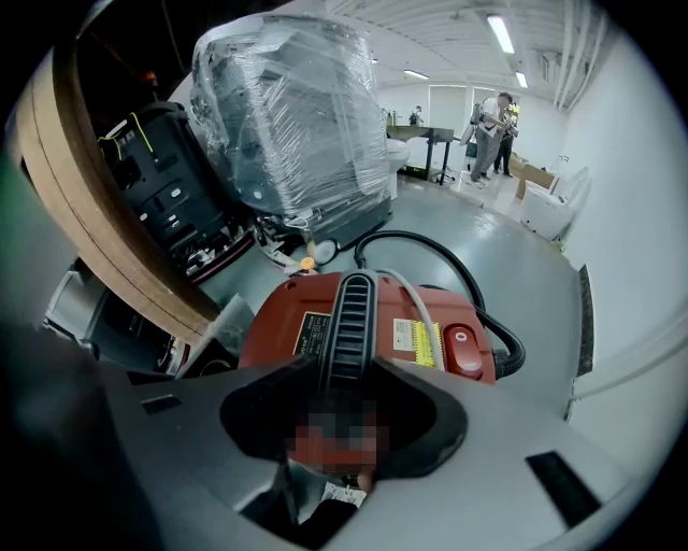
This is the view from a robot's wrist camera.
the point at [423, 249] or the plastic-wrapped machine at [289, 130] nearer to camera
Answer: plastic-wrapped machine at [289, 130]
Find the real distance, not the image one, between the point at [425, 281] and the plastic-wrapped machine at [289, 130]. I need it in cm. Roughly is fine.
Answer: 76
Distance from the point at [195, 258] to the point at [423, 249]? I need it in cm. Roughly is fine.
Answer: 132
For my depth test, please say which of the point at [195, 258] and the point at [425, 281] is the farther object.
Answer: point at [195, 258]
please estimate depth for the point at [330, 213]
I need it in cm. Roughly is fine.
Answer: 65
